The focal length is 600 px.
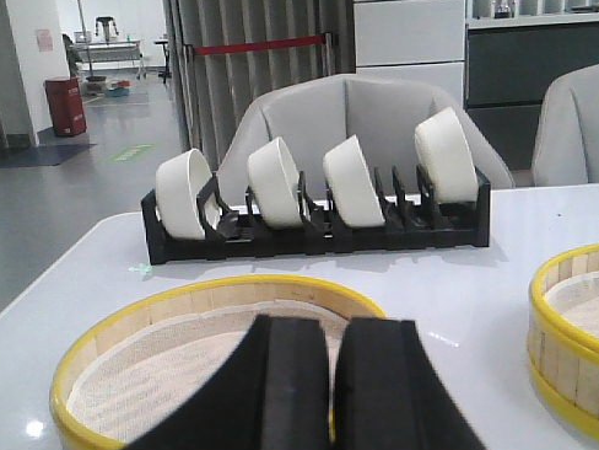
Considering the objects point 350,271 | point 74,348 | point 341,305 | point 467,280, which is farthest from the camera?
point 350,271

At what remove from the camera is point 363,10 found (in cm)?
312.8

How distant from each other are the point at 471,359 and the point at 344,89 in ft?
2.24

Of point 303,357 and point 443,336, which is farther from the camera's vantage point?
point 443,336

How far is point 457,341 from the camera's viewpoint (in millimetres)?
505

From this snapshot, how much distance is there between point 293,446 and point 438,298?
0.53 meters

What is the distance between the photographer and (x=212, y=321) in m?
0.51

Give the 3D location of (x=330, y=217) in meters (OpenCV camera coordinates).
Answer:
(0.039, -0.010, 0.741)

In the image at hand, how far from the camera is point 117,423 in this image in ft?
1.32

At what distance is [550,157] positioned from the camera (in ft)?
3.17

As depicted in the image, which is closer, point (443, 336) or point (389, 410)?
point (389, 410)

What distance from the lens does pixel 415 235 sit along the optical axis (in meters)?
0.69

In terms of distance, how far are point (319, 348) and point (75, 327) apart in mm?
540

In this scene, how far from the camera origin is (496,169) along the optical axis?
3.057ft

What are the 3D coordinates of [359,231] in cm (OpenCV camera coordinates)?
(7.1, 0.8, 70.8)

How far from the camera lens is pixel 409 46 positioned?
10.321 ft

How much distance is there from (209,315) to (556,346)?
0.27 m

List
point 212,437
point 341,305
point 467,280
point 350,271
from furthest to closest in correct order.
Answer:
point 350,271 → point 467,280 → point 341,305 → point 212,437

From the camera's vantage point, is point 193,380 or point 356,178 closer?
point 193,380

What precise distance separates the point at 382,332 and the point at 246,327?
0.41 meters

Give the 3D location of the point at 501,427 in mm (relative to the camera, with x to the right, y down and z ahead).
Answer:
(135, 135, 396)

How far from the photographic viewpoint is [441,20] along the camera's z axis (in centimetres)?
308.1
